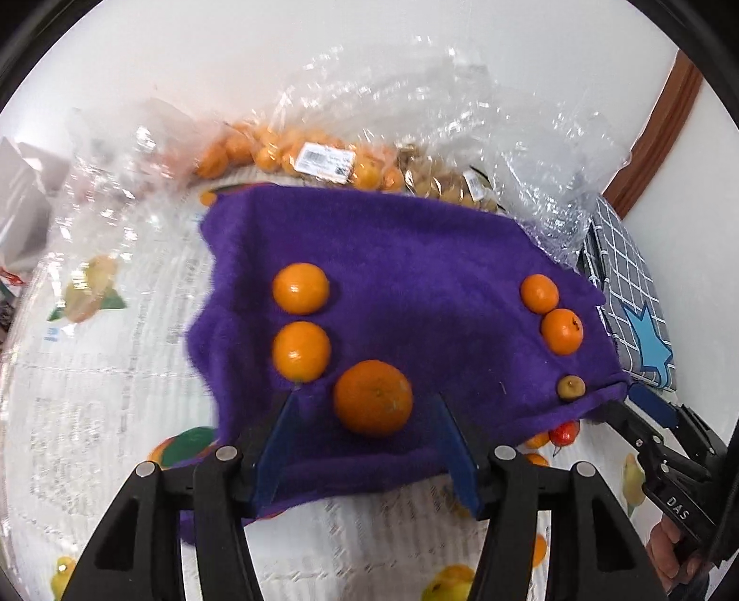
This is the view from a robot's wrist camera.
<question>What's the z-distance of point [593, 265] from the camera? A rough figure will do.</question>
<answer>Point [593, 265] sits about 31 centimetres away.</answer>
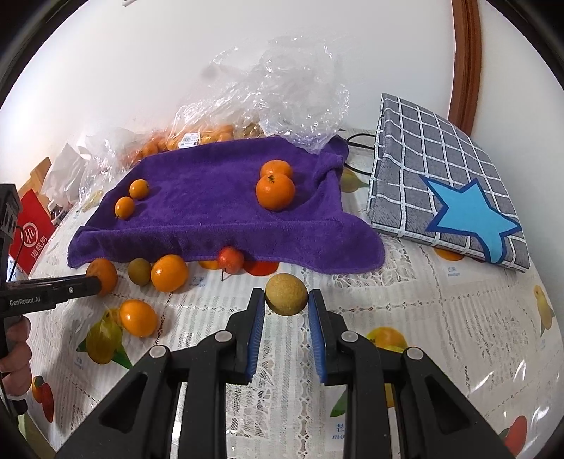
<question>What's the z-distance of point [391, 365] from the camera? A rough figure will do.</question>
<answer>Point [391, 365] sits about 6 centimetres away.</answer>
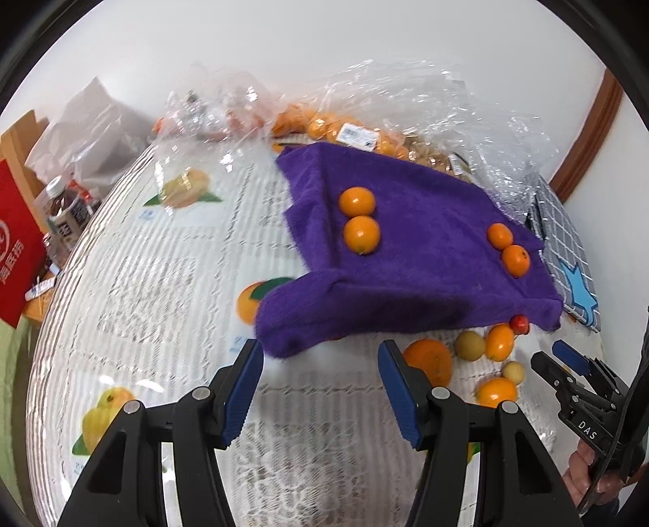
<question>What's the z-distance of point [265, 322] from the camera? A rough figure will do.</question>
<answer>Point [265, 322] sits about 15 centimetres away.</answer>
